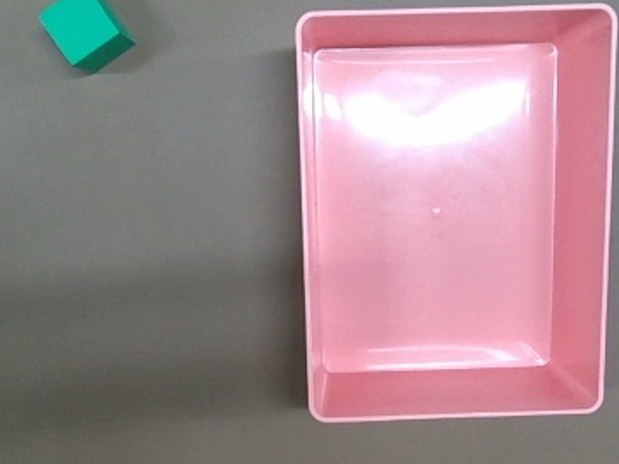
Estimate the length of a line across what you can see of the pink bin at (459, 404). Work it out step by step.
Actual span ≈ 32.8 cm
Edges: (455, 8), (466, 415)
Span in the image = sqrt((466 - 455)^2 + (415 - 8)^2) = 407 px
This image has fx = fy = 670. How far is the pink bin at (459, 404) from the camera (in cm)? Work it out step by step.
Distance = focal length * actual span / span in the image = 670 * 32.8 / 407 = 54.0 cm
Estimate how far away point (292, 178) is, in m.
0.612
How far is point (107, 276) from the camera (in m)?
0.628
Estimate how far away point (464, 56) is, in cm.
59.3
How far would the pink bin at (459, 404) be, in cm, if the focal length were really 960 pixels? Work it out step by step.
Distance = focal length * actual span / span in the image = 960 * 32.8 / 407 = 77.4 cm
